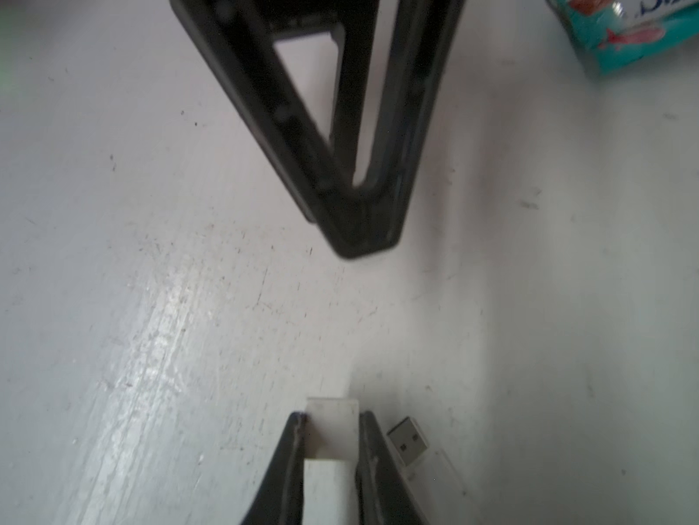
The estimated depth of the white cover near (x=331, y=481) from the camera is 11.8 cm.
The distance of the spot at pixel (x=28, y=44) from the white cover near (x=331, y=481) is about 28.0 cm.
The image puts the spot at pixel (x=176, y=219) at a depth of 14.2 cm.
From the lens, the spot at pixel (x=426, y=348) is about 13.8 cm away.
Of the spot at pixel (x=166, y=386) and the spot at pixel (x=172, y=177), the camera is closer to the spot at pixel (x=166, y=386).
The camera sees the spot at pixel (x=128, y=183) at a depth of 14.4 cm.
